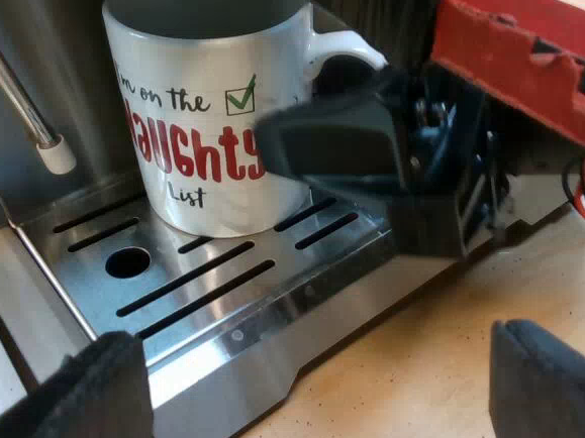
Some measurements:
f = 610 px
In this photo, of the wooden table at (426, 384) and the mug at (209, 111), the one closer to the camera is the mug.
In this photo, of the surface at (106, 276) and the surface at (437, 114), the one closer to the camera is the surface at (437, 114).
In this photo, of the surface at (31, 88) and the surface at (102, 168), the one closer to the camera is the surface at (31, 88).
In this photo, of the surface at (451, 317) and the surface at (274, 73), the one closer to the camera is the surface at (274, 73).
